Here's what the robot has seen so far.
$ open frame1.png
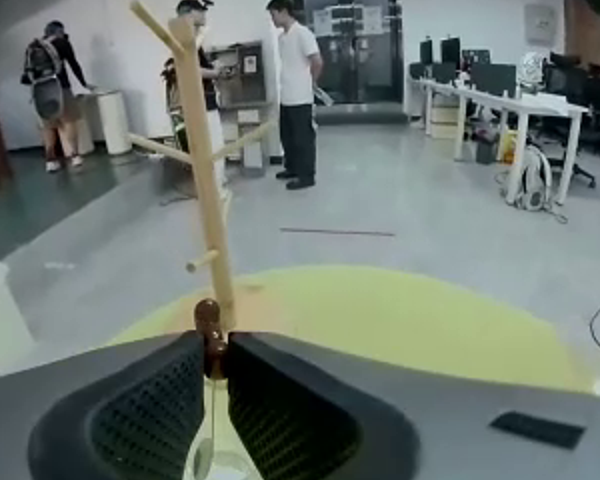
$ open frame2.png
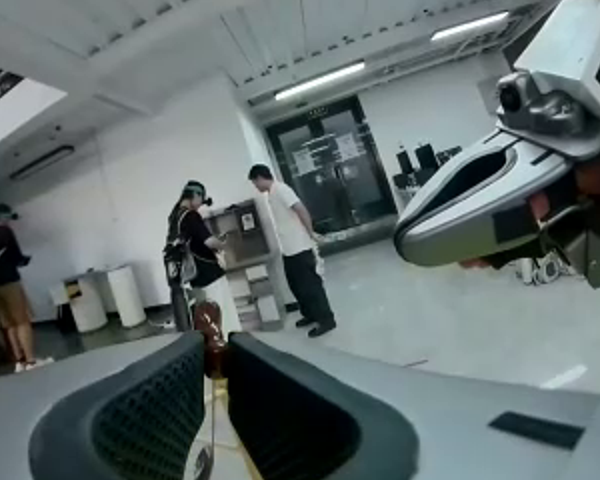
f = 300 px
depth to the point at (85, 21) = 1.42 m.
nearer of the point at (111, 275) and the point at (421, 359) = The point at (421, 359).
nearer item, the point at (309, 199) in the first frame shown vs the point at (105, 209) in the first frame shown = The point at (105, 209) in the first frame shown.
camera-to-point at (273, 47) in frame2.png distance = 3.03 m.
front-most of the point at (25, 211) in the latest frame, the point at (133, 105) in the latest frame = The point at (133, 105) in the latest frame.
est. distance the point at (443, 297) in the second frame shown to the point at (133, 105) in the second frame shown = 3.54 m.
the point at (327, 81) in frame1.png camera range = 4.81 m.
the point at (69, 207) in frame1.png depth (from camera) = 1.68 m.
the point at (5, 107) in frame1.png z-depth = 2.85 m.
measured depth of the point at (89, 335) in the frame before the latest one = 1.21 m.
